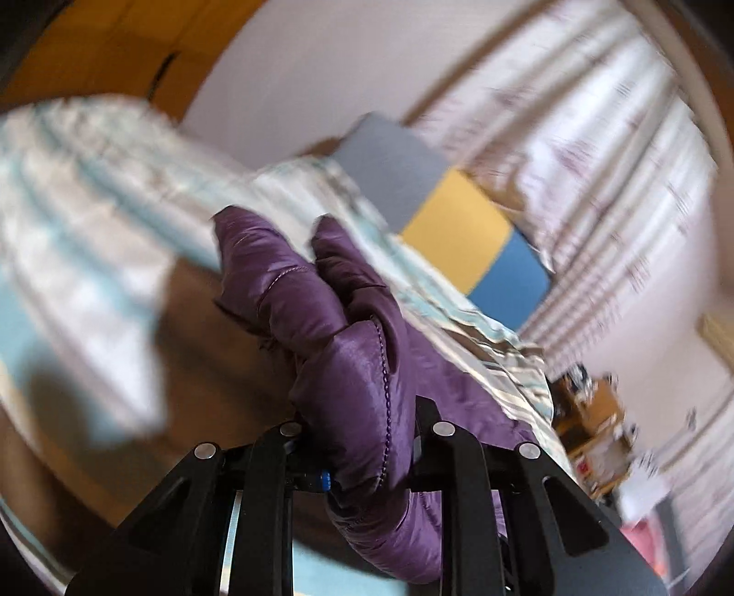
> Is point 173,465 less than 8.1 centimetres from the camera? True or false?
False.
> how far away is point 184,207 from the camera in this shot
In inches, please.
11.5 inches.
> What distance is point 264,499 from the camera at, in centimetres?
5.0 centimetres.
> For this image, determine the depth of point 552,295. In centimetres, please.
121.6 centimetres.
